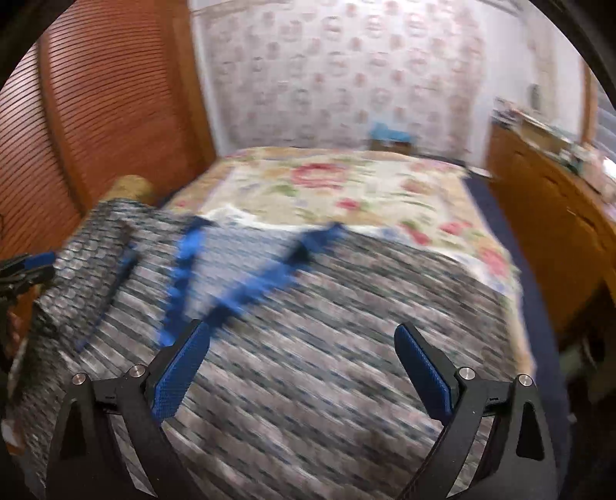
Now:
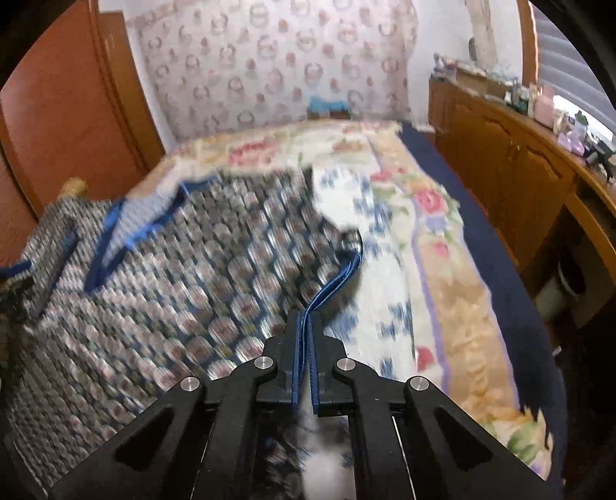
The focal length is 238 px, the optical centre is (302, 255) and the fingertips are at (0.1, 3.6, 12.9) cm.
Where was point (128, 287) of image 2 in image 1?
[245, 371]
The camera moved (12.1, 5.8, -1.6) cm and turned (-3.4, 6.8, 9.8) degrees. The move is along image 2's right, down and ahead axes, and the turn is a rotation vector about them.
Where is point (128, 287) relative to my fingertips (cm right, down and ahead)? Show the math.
Match in image 1: (245, 371)
Lens distortion: too large to triangulate
Depth ~ 18.3 cm
Right of the camera ~ -17.0 cm
Down from the camera ~ 3.2 cm
Offset = (right, down, depth) - fingertips = (-17.0, 3.2, 18.3) - (0.1, 3.6, 12.9) = (-17.1, -0.4, 5.4) cm
Is that point where the fingertips would close? no
